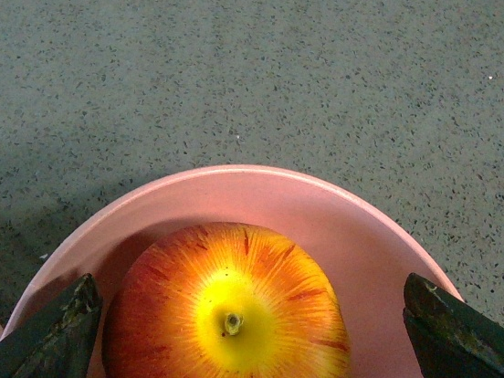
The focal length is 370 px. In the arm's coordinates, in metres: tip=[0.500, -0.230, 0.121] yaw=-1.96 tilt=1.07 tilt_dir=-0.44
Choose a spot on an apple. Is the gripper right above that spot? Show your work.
Apple: pixel (230, 320)
Where the gripper would land: (243, 279)
Error right in the picture ≈ -0.005 m
Error up in the picture ≈ -0.013 m
Picture right, in the arm's axes = (cos(yaw), sin(yaw)) = (cos(-1.96), sin(-1.96)) = (-0.379, -0.925)
Picture up, in the arm's axes = (-sin(yaw), cos(yaw)) = (0.925, -0.379)
Move = error right · picture right + error up · picture up = -0.005 · (-0.379, -0.925) + (-0.013) · (0.925, -0.379) = (-0.010, 0.010) m
Goal = tip + move = (0.500, -0.230) + (-0.010, 0.010) = (0.490, -0.220) m
Distance to move = √((-0.010)² + 0.010²) = 0.014 m
Lined up (within 0.02 m)? 0.014 < 0.02, so yes
